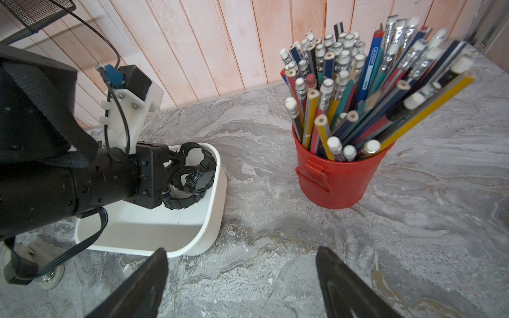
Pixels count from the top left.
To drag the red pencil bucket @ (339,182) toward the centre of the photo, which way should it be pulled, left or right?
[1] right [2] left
2
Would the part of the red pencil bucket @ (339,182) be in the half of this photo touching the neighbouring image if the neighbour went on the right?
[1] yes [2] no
1
